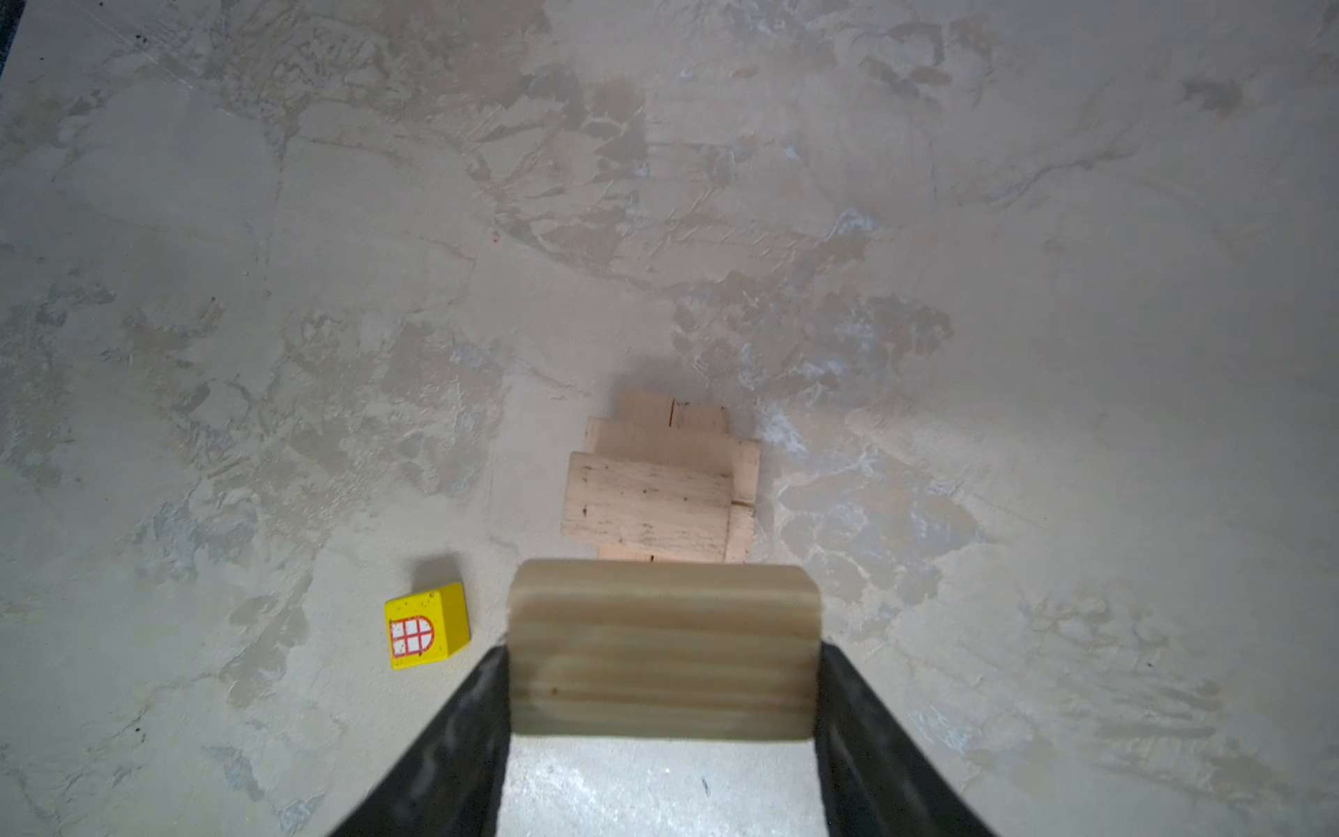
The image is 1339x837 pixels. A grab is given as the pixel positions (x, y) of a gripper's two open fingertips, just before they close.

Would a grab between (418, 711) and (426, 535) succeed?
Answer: Yes

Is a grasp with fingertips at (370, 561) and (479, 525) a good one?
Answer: No

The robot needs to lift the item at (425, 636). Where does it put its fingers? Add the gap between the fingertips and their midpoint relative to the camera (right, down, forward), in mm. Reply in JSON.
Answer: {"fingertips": [[379, 631], [492, 601]], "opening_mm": 61, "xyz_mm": [-110, 93, 230]}

